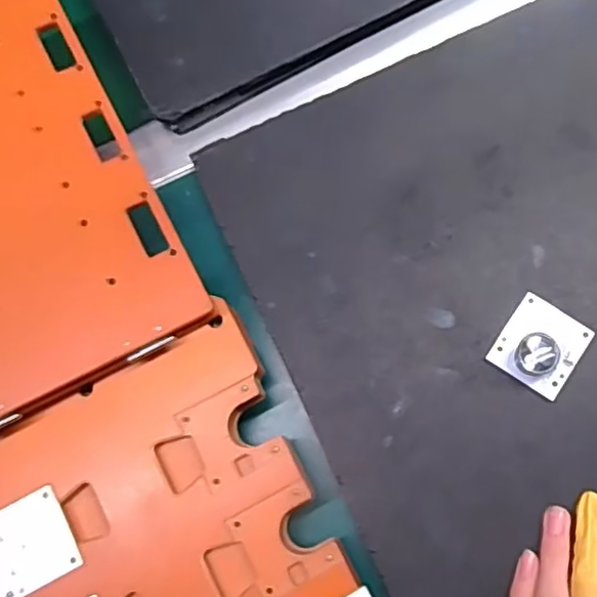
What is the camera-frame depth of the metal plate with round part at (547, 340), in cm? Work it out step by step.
Edge pixels: (562, 311), (518, 382)
True size across the view: about 4.6 cm
Size in pixels = sqrt((562 - 518)^2 + (382 - 311)^2) = 84 px
Focal length: about 630 px
Depth = focal length * true size / size in pixels = 630 * 4.6 / 84 = 34.5 cm
